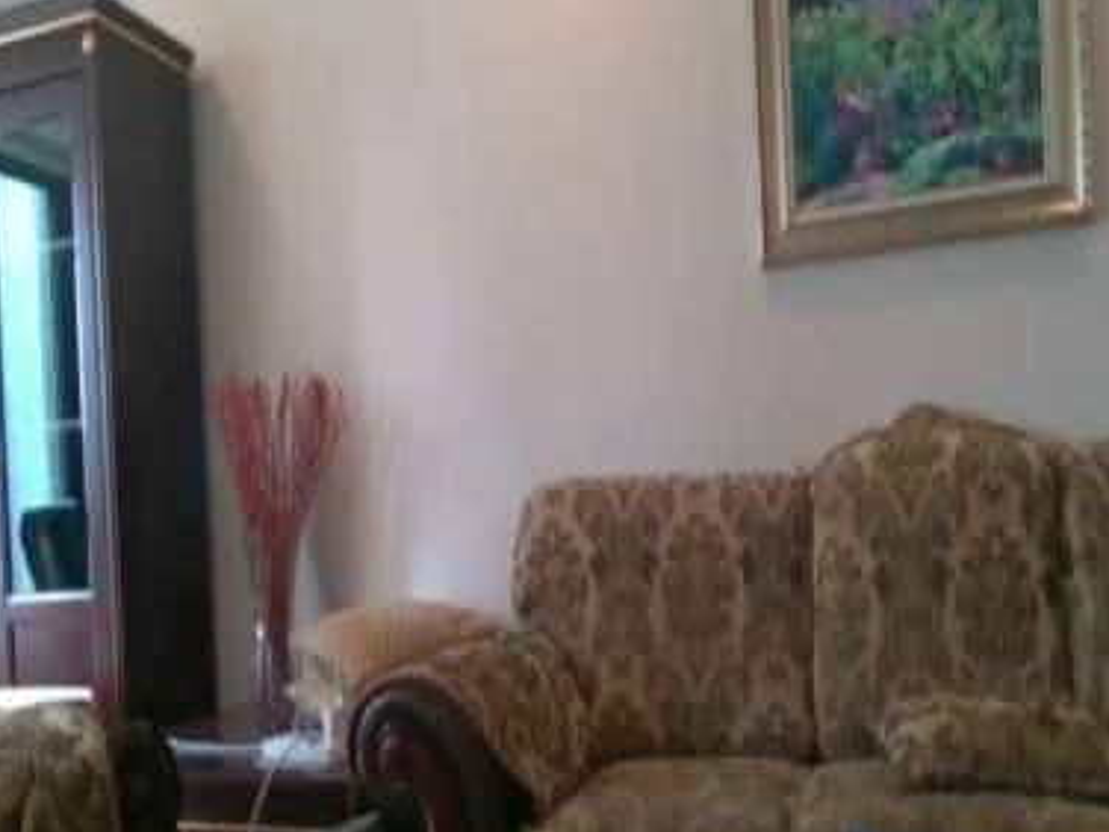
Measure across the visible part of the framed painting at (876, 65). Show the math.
True size ≈ 78.3 cm
Opposite edges: (760, 70), (1087, 56)
Apparent size = √((1087 − 760)² + (70 − 56)²) = 327 px
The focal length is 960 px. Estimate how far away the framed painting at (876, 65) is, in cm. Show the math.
Distance from the camera = focal length × true size ÷ apparent size = 960 × 78.3 ÷ 327 = 229.9 cm
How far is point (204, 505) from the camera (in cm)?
308.4
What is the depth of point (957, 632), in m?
2.096
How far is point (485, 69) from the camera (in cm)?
279.5
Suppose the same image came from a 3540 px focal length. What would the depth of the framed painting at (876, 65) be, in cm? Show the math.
Distance from the camera = focal length × true size ÷ apparent size = 3540 × 78.3 ÷ 327 = 847.7 cm
